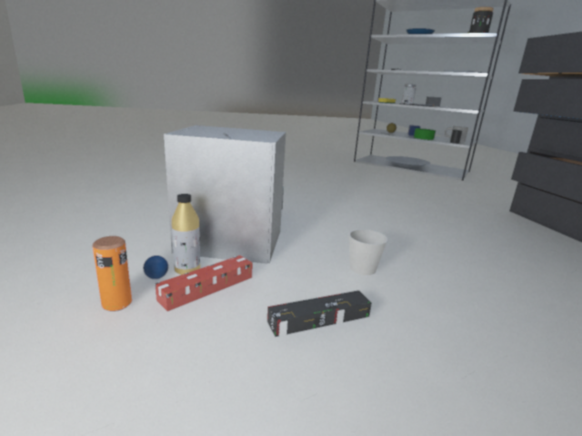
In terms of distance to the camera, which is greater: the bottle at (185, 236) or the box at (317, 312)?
The bottle is the more distant one.
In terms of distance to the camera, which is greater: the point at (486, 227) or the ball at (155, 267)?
The point at (486, 227) is the more distant one.
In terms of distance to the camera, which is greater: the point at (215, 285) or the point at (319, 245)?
The point at (319, 245) is the more distant one.
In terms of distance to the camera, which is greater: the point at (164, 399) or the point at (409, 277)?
The point at (409, 277) is the more distant one.
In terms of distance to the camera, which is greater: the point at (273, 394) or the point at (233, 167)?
The point at (233, 167) is the more distant one.
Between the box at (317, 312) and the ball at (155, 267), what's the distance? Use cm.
That's roughly 35.5cm.
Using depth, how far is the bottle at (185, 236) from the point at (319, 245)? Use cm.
Roughly 38.1cm.
